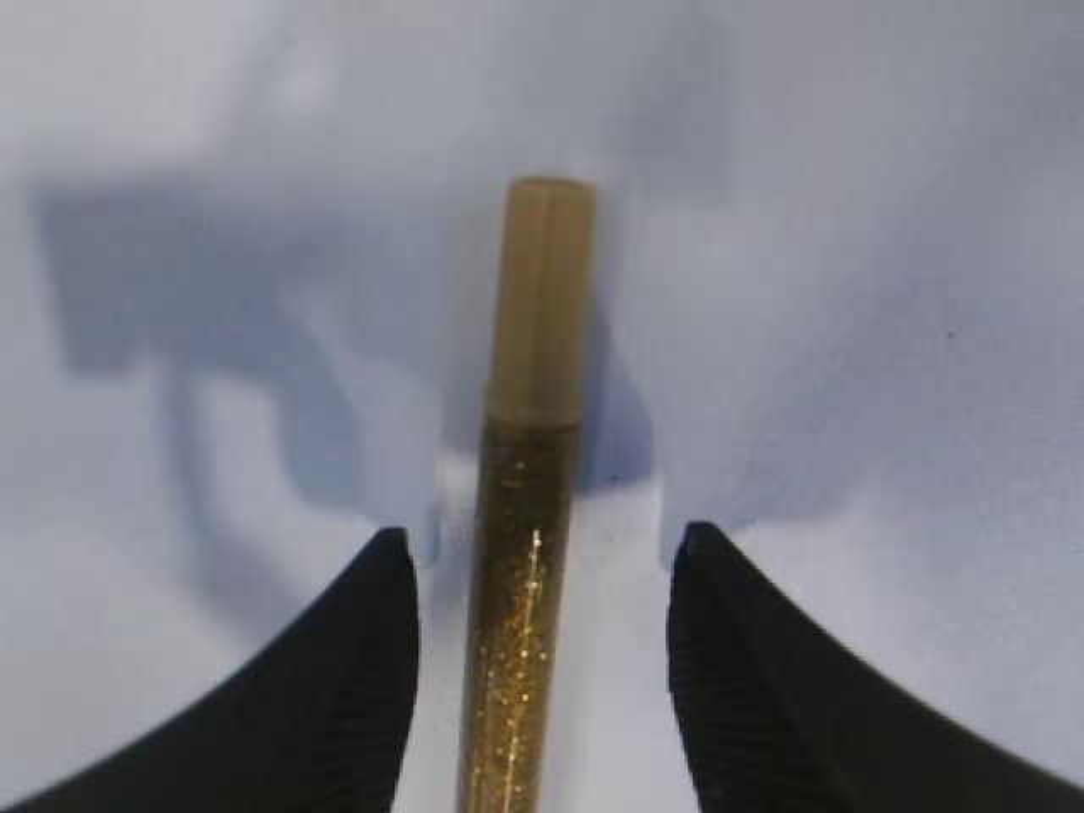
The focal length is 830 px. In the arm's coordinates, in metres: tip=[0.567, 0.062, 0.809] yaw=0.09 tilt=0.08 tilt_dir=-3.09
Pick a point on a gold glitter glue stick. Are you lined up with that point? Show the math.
Gold glitter glue stick: pixel (517, 629)
Where the gripper would land: (537, 549)
Offset right in the image ~ -0.003 m
Offset up in the image ~ -0.013 m
Image right, in the arm's axes = (cos(yaw), sin(yaw)) = (cos(0.09), sin(0.09)) = (0.996, 0.090)
Image up, in the arm's axes = (-sin(yaw), cos(yaw)) = (-0.090, 0.996)
Move = offset right * image right + offset up * image up = -0.003 * (0.996, 0.090) + (-0.013) * (-0.090, 0.996) = (-0.002, -0.013) m
Target = tip + move = (0.567, 0.062) + (-0.002, -0.013) = (0.565, 0.049) m
Length of the move = sqrt((-0.002)**2 + (-0.013)**2) = 0.013 m
Lined up (within 0.02 m)? 0.013 < 0.02, so yes
